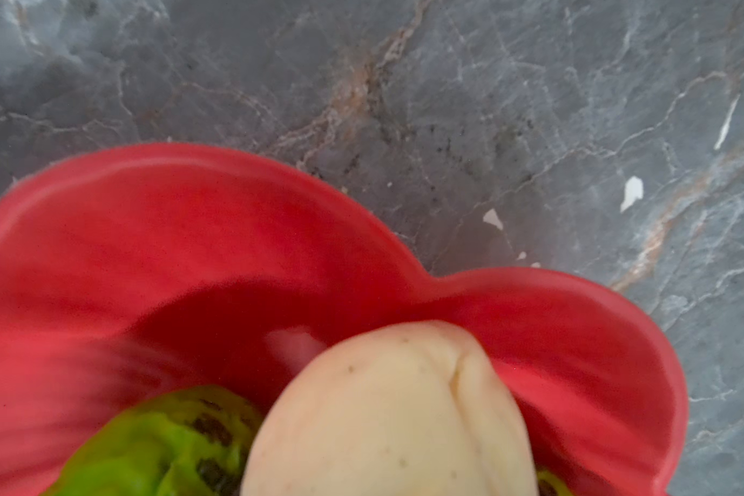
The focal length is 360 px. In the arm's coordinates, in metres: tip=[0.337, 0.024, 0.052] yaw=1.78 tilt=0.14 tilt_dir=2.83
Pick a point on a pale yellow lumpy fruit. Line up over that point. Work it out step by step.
Pale yellow lumpy fruit: pixel (389, 494)
Where the gripper would land: (379, 368)
Error right in the picture ≈ -0.001 m
Error up in the picture ≈ 0.028 m (as if seen from straight overhead; perspective puts the point's pixel below the landing spot)
Picture right, in the arm's axes = (cos(yaw), sin(yaw)) = (cos(1.78), sin(1.78)) = (-0.208, 0.978)
Picture up, in the arm's axes = (-sin(yaw), cos(yaw)) = (-0.978, -0.208)
Move = error right * picture right + error up * picture up = -0.001 * (-0.208, 0.978) + 0.028 * (-0.978, -0.208) = (-0.027, -0.007) m
Target = tip + move = (0.337, 0.024) + (-0.027, -0.007) = (0.310, 0.017) m
Distance to move = sqrt((-0.027)^2 + (-0.007)^2) = 0.028 m
Lined up to begin with (within 0.02 m)? 0.028 >= 0.02, so no
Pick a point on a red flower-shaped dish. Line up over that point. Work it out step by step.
Red flower-shaped dish: pixel (127, 276)
Where the gripper would land: (379, 368)
Error right in the picture ≈ -0.058 m
Error up in the picture ≈ 0.050 m
Picture right, in the arm's axes = (cos(yaw), sin(yaw)) = (cos(1.78), sin(1.78)) = (-0.208, 0.978)
Picture up, in the arm's axes = (-sin(yaw), cos(yaw)) = (-0.978, -0.208)
Move = error right * picture right + error up * picture up = -0.058 * (-0.208, 0.978) + 0.050 * (-0.978, -0.208) = (-0.037, -0.067) m
Target = tip + move = (0.337, 0.024) + (-0.037, -0.067) = (0.300, -0.043) m
Distance to move = sqrt((-0.037)^2 + (-0.067)^2) = 0.077 m
Lined up to begin with (within 0.02 m)? 0.077 >= 0.02, so no
